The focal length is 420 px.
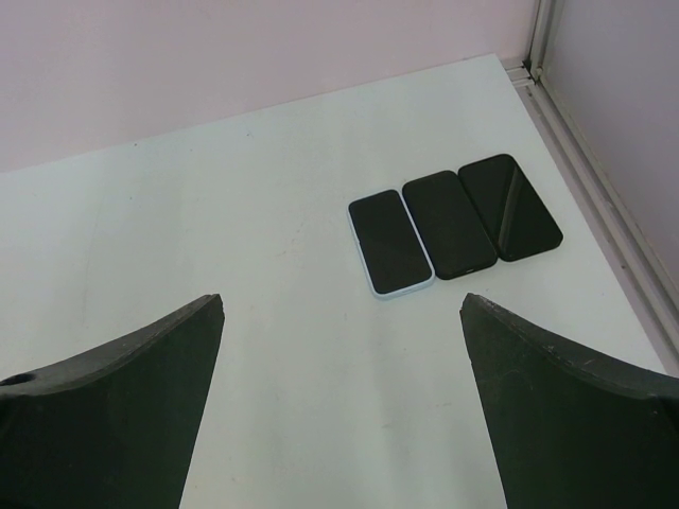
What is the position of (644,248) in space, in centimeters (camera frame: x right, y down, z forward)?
(34.7, -1.0, 47.5)

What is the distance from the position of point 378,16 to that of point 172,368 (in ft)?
2.053

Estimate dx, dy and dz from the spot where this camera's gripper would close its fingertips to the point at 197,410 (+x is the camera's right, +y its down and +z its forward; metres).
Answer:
(-0.044, 0.030, -0.024)

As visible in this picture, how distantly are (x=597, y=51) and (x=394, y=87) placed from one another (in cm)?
28.2

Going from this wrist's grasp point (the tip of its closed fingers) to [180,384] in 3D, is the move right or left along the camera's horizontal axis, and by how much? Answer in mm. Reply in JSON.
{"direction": "left", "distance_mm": 43}

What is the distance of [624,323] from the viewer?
412mm

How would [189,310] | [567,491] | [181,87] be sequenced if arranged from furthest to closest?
[181,87]
[189,310]
[567,491]

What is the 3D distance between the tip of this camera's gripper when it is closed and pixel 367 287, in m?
0.343

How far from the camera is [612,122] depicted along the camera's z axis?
51.8 cm

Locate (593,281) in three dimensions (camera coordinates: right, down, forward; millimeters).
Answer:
(267, 26, 440)

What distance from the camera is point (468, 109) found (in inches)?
23.92

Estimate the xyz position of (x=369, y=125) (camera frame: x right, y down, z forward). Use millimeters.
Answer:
(39, -201, 632)

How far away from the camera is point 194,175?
0.653 meters

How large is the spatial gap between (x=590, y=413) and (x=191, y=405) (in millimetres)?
102

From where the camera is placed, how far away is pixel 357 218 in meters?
0.532

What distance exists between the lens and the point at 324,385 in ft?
1.445

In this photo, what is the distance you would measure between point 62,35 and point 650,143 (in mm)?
766

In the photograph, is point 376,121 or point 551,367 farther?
point 376,121

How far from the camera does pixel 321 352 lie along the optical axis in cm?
46.0

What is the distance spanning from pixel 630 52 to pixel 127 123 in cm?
73.0

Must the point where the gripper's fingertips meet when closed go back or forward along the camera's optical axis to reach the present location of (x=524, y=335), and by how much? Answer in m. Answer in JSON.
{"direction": "back", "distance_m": 0.047}

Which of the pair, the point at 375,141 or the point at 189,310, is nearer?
the point at 189,310

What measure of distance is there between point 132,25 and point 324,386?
550 millimetres

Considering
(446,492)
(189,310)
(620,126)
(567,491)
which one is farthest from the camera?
(620,126)

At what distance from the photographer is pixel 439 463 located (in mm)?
381

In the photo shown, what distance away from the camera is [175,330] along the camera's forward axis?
0.110 meters

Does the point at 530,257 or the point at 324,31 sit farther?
the point at 324,31
